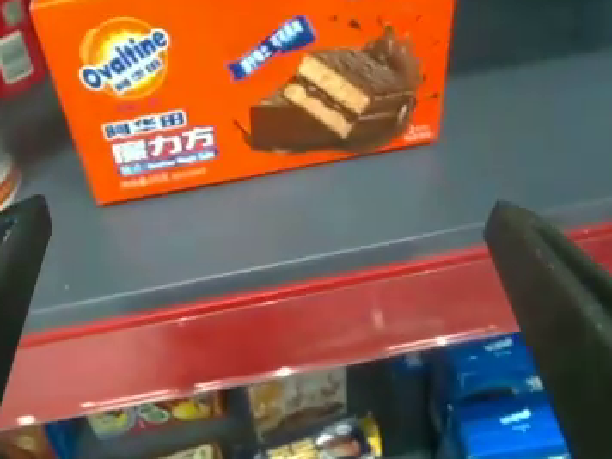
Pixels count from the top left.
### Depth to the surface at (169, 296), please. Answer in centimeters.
23.2 cm

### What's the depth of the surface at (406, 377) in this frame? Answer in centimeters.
63.4 cm

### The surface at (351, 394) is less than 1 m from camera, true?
Yes

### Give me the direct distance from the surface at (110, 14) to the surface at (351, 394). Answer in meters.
0.487 m

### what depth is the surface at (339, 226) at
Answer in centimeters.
25.6 cm

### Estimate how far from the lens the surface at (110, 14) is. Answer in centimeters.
21.7 cm

